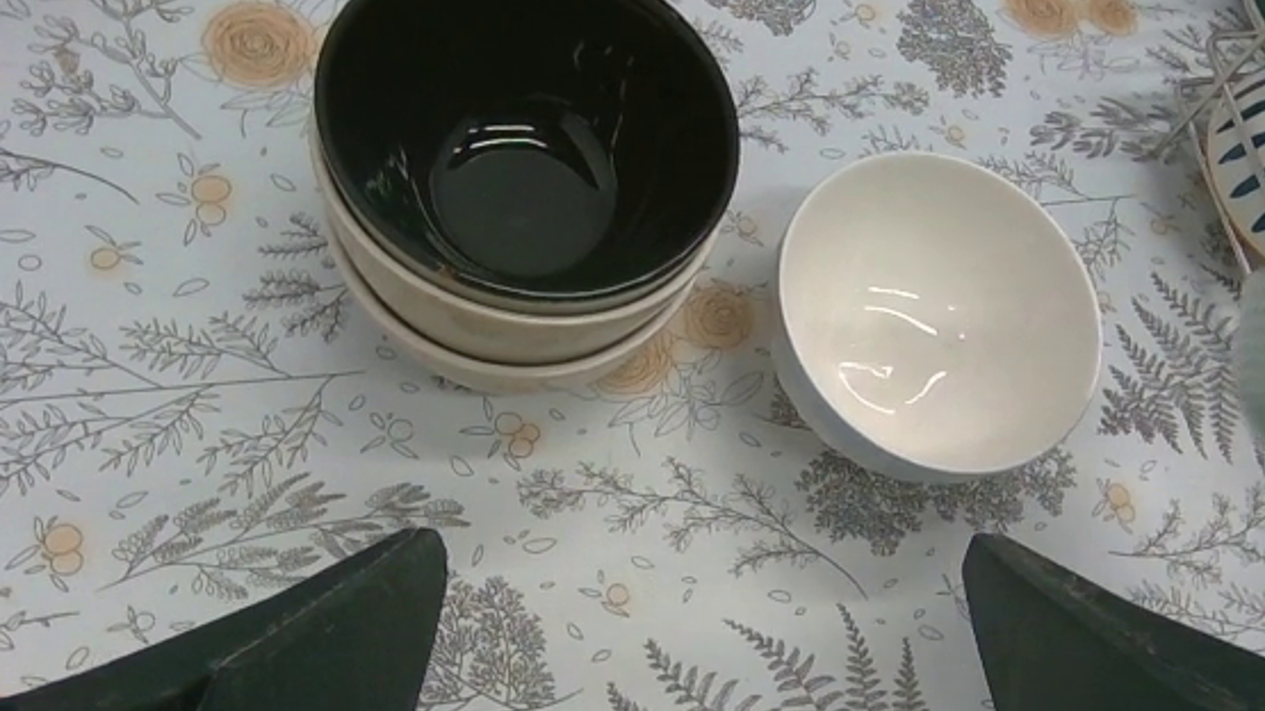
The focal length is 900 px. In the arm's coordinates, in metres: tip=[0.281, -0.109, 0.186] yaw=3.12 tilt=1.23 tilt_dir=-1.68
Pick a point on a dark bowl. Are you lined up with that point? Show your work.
Dark bowl: at (529, 128)
Spot straight below the gripper: (581, 660)
Error right in the image ~ -0.033 m
Error up in the image ~ 0.154 m
Image right, in the arm's axes = (cos(yaw), sin(yaw)) = (cos(3.12), sin(3.12)) = (-1.000, 0.022)
Image up, in the arm's axes = (-sin(yaw), cos(yaw)) = (-0.022, -1.000)
Move = error right * image right + error up * image up = -0.033 * (-1.000, 0.022) + 0.154 * (-0.022, -1.000) = (0.030, -0.155) m
Goal = tip + move = (0.281, -0.109) + (0.030, -0.155) = (0.311, -0.264) m
Distance to move = sqrt(0.030**2 + (-0.155)**2) = 0.158 m
Lined up (within 0.02 m)? 0.158 >= 0.02, so no
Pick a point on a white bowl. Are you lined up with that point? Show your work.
White bowl: at (940, 311)
Spot straight below the gripper: (581, 660)
Error right in the image ~ 0.124 m
Error up in the image ~ 0.130 m
Image right, in the arm's axes = (cos(yaw), sin(yaw)) = (cos(3.12), sin(3.12)) = (-1.000, 0.022)
Image up, in the arm's axes = (-sin(yaw), cos(yaw)) = (-0.022, -1.000)
Move = error right * image right + error up * image up = 0.124 * (-1.000, 0.022) + 0.130 * (-0.022, -1.000) = (-0.127, -0.127) m
Goal = tip + move = (0.281, -0.109) + (-0.127, -0.127) = (0.154, -0.236) m
Distance to move = sqrt((-0.127)**2 + (-0.127)**2) = 0.180 m
Lined up (within 0.02 m)? 0.180 >= 0.02, so no
